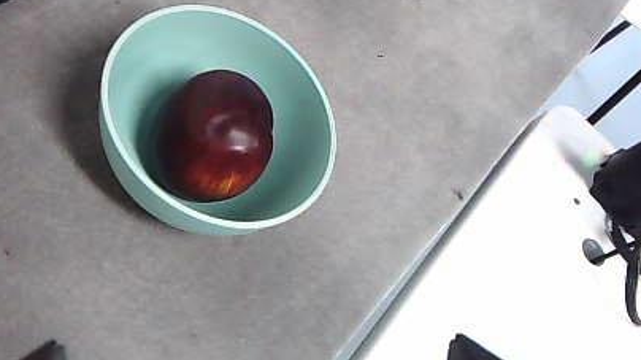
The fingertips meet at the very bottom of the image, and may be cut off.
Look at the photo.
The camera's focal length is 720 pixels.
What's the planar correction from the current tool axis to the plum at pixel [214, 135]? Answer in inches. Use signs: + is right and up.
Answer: [-0.9, -1.0]
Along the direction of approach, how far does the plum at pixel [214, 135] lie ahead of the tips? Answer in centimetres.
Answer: 22.1
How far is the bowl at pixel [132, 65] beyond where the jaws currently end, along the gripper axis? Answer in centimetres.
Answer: 25.4
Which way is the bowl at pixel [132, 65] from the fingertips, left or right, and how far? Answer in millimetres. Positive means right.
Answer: -65
